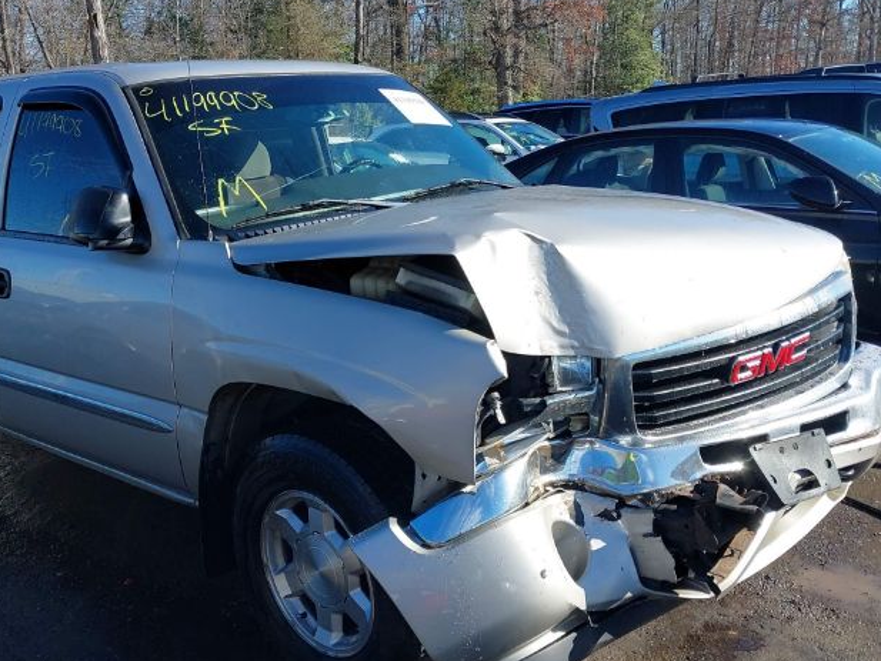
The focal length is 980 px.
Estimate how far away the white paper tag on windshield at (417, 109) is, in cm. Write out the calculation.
Edge pixels: (379, 88), (447, 123)
Actual span: about 34.6 cm
Span in pixels = sqrt((447 - 379)^2 + (123 - 88)^2) = 76 px
Depth = focal length * actual span / span in pixels = 980 * 34.6 / 76 = 446.2 cm
